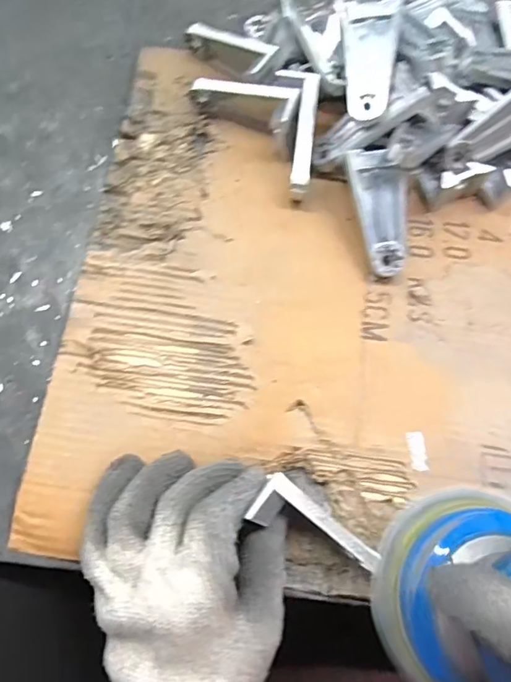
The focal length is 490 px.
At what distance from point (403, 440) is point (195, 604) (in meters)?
0.170

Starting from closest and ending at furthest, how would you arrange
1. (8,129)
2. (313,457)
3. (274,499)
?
(274,499) → (313,457) → (8,129)

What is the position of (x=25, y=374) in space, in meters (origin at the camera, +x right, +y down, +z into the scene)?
(-0.161, 0.024, 0.345)

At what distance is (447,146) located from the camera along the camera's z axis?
382 mm

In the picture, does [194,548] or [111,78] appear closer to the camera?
[194,548]

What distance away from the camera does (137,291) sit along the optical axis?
0.365 m

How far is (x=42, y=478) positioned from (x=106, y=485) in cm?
4.7

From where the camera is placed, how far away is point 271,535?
28.8 centimetres

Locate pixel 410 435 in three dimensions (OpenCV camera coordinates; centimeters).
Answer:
(10.5, 6.5, 33.4)

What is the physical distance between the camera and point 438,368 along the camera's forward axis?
0.352 m

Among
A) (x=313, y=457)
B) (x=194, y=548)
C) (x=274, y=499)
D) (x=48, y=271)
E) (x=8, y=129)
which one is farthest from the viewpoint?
(x=8, y=129)

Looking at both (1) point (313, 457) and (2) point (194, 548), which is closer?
(2) point (194, 548)

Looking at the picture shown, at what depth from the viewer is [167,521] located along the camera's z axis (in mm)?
271

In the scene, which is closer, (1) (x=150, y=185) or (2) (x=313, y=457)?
(2) (x=313, y=457)

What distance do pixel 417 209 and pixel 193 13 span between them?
0.286 metres

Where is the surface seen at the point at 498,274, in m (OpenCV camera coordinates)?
(0.186, -0.051, 0.377)

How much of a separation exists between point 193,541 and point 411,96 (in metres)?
0.338

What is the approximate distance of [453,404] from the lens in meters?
0.344

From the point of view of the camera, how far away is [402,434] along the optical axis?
13.18 inches

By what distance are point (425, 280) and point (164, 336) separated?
0.658ft

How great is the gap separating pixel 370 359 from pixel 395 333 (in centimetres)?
2.9

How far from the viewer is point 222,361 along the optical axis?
1.145 ft

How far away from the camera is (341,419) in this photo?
1.110 feet
